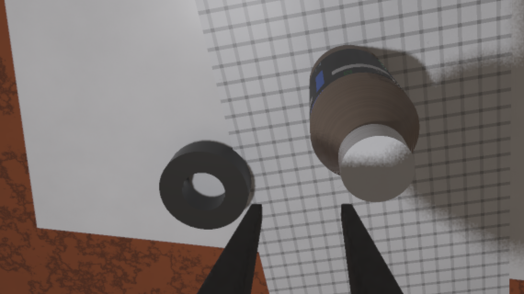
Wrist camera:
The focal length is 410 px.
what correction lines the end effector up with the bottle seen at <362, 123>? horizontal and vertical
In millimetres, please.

26 right, 18 up

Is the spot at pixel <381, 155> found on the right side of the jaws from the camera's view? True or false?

true

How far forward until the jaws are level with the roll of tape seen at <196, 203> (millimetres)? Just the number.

146

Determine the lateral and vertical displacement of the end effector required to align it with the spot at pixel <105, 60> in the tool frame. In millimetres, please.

142 left, 19 up

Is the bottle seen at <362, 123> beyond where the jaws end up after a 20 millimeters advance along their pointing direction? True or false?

true

